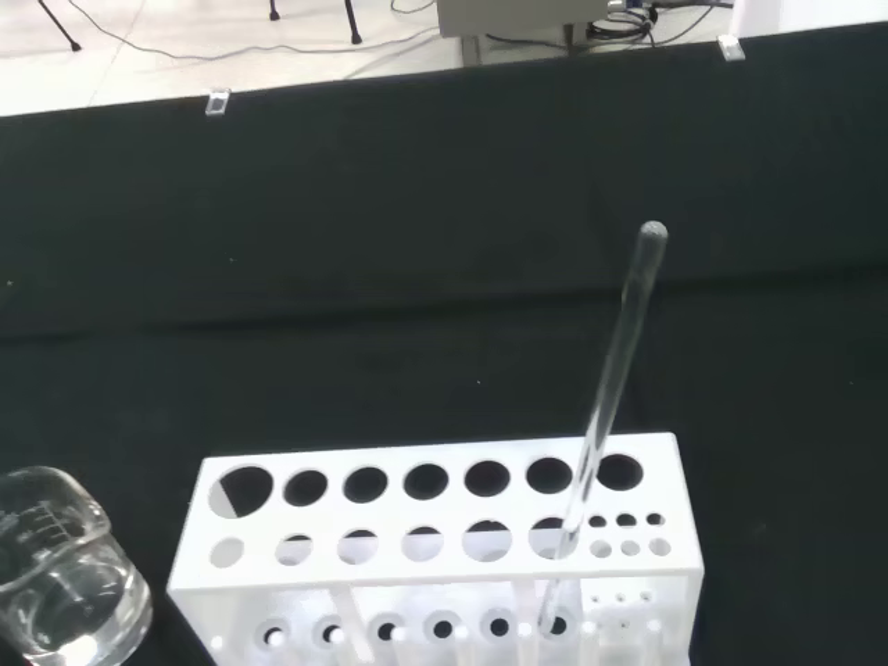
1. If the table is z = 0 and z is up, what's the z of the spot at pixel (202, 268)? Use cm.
Its height is 0 centimetres.
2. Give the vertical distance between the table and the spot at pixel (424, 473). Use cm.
It's 8 centimetres up.
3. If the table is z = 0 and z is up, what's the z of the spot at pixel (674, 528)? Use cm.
Its height is 9 centimetres.
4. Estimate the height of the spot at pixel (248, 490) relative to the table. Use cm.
It's 6 centimetres up.
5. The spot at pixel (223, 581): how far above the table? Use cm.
It's 9 centimetres up.
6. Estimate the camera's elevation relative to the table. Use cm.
It's 41 centimetres up.
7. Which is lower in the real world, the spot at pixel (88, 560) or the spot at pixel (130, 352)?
The spot at pixel (130, 352) is lower.
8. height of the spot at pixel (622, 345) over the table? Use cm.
It's 21 centimetres up.
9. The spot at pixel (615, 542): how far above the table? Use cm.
It's 9 centimetres up.
